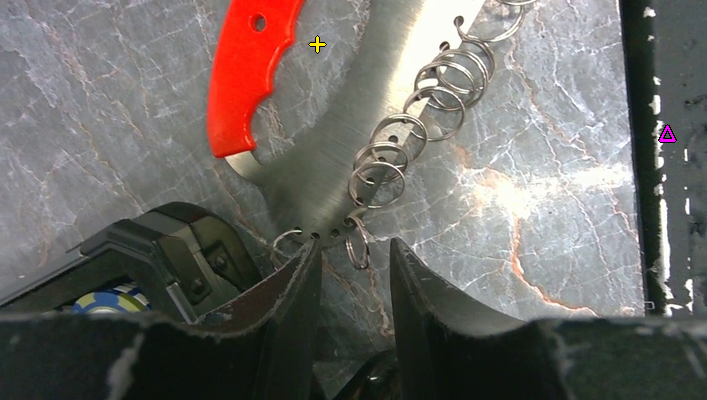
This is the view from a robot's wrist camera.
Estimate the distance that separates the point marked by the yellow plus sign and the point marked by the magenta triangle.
About 13.8 cm.
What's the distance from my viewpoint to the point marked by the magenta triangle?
About 13.3 cm.
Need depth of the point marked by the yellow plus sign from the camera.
Maybe 14.7 cm.
